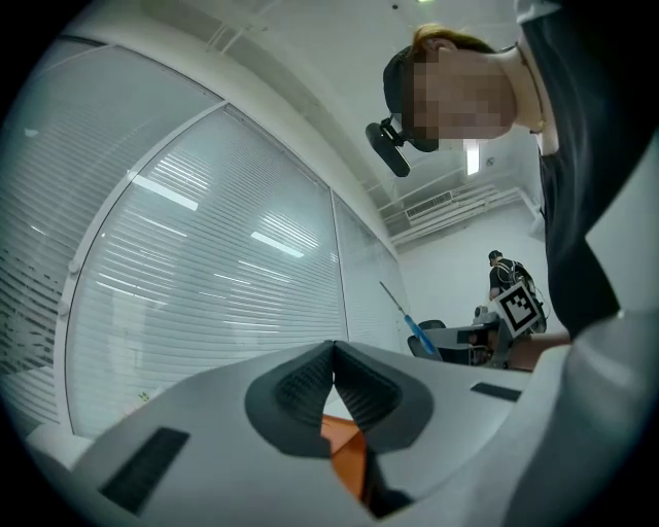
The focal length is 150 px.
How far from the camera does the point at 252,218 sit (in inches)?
24.33

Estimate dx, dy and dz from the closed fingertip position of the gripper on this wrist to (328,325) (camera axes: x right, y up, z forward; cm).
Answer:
(-1.5, -26.1, 66.9)

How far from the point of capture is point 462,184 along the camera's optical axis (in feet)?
7.69

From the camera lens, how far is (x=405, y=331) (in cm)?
189.1

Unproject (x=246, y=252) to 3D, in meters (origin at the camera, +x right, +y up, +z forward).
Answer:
(-0.319, 0.049, 0.551)

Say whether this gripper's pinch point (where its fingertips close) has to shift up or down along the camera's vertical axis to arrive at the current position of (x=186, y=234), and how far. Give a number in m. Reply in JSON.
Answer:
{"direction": "up", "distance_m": 0.152}

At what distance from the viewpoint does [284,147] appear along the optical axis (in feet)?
3.27

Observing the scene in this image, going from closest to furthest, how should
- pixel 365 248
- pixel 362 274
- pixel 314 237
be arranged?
pixel 314 237, pixel 362 274, pixel 365 248

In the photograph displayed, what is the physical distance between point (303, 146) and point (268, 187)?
85.7cm

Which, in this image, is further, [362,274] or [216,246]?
[362,274]

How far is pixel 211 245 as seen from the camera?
44.5cm

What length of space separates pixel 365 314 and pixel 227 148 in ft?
4.39

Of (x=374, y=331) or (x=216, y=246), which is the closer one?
(x=216, y=246)

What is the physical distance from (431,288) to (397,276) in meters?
0.74

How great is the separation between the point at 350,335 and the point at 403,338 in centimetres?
125.5

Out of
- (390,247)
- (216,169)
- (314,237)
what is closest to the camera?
(216,169)

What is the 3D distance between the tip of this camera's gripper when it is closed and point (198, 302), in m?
0.47

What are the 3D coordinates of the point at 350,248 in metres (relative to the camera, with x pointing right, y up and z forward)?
(0.173, 0.144, 1.304)

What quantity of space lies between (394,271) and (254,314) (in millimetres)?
2403

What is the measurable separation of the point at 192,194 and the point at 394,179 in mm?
2912

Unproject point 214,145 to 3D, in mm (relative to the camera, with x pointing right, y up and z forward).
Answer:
(-548, 571, 526)

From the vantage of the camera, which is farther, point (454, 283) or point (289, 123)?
point (454, 283)

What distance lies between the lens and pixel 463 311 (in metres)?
2.13

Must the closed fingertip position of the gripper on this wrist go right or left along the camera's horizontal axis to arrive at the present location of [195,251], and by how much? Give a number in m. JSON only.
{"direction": "left", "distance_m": 0.429}

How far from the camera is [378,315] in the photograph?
1.32 meters

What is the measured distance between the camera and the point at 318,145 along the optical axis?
5.261ft

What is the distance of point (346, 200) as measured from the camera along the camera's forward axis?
1.65 m
